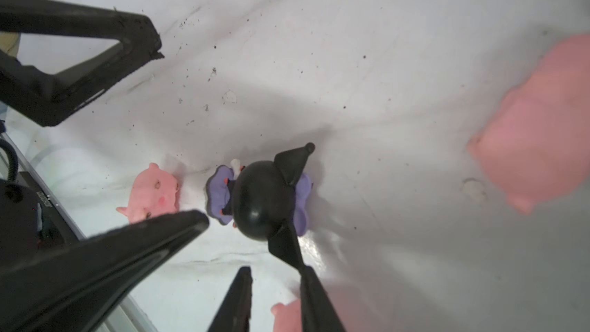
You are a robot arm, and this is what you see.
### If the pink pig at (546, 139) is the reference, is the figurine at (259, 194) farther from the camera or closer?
Farther.

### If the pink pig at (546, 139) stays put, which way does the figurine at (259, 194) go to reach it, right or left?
Right.

